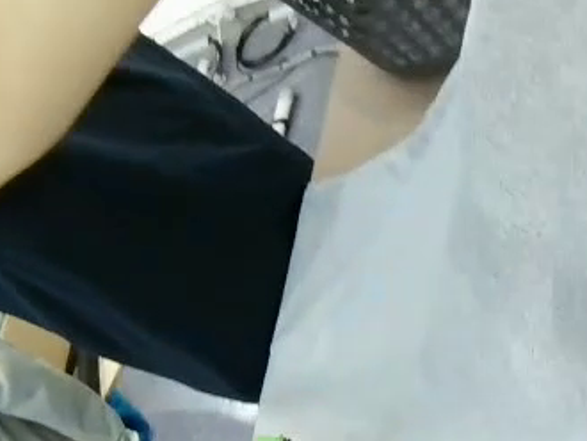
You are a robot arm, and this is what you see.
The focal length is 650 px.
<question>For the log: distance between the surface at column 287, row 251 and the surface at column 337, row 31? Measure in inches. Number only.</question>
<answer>8.9</answer>
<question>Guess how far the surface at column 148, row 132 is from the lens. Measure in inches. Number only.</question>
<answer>22.2</answer>
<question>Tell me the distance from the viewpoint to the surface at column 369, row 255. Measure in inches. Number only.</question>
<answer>22.9</answer>
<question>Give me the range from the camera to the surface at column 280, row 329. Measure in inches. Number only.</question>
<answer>24.2</answer>
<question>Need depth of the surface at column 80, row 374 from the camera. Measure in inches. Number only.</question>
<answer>93.3</answer>
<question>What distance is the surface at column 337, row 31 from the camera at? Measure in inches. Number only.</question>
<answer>22.3</answer>
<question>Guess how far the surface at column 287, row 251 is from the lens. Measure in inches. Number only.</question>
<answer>25.9</answer>
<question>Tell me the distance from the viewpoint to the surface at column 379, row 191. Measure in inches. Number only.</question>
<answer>23.5</answer>
